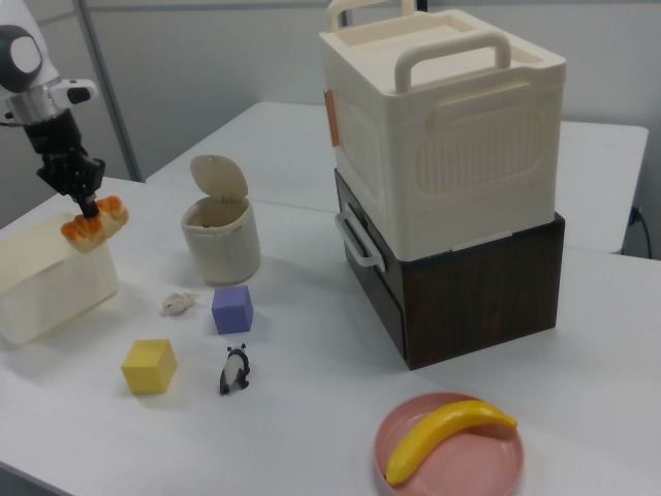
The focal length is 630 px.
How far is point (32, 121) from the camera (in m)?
0.96
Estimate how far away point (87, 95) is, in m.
0.97
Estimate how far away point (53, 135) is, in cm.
96.4
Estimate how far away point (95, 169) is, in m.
0.99
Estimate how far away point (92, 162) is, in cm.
100.0
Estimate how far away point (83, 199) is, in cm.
104.3
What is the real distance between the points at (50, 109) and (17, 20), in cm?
12.8
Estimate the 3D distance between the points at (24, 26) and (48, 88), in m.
0.09
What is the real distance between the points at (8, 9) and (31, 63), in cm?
8.5
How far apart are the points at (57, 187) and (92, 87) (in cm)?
19.0
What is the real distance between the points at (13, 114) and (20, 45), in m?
0.14
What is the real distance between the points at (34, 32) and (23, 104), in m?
0.11
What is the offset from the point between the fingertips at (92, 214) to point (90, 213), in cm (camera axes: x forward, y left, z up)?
-1.6, -0.2, 0.1
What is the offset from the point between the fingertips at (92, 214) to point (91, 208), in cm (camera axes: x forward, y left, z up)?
-1.7, -0.5, 0.9
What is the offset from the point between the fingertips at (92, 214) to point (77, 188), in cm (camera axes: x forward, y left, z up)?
-4.0, 0.8, 4.0
